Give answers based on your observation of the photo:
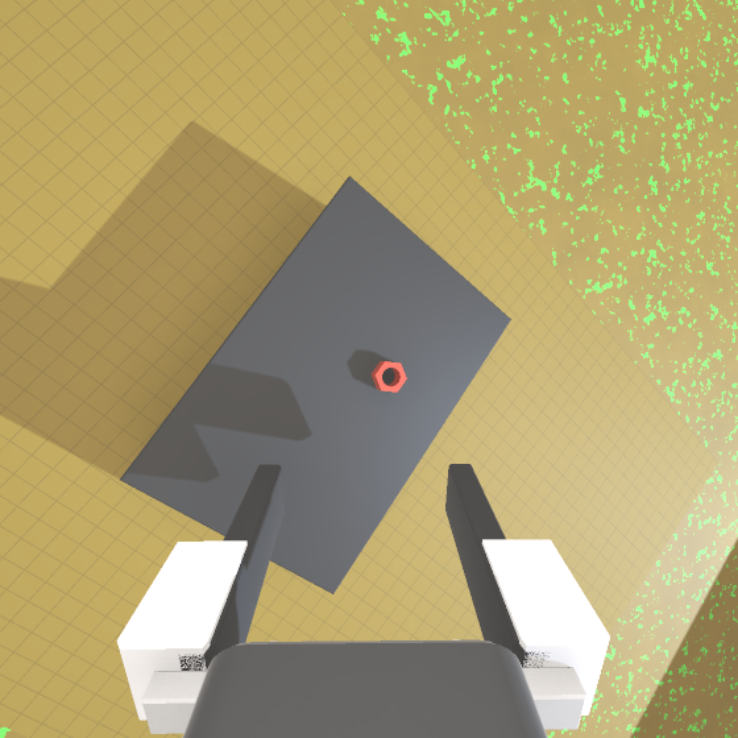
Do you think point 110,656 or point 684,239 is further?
point 684,239

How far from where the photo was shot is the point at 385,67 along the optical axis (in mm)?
212

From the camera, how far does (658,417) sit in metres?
0.28

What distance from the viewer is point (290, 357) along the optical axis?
16.3 cm

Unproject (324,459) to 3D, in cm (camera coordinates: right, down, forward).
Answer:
(-1.9, 4.0, 17.0)

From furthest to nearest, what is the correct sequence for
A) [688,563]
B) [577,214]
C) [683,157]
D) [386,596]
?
[688,563] > [683,157] > [577,214] > [386,596]

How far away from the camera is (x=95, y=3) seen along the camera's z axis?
174 mm

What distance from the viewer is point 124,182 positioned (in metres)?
0.18

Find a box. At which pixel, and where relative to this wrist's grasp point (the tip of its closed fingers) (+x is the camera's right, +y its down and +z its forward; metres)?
(326, 388), offset (-0.017, -0.037, 0.020)

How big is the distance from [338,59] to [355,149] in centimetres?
4.6

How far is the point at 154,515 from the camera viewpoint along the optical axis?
7.50 inches

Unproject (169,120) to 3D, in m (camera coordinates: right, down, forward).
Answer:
(-0.095, -0.118, 0.184)

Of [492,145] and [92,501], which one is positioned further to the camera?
[492,145]

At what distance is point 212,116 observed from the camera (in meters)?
0.19

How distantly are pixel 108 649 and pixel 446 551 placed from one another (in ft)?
0.59

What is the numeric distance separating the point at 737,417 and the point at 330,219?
350 mm

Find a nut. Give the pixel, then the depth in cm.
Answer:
[397,380], 17.3 cm

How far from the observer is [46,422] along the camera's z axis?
176mm

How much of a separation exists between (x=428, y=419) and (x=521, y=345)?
0.10 meters
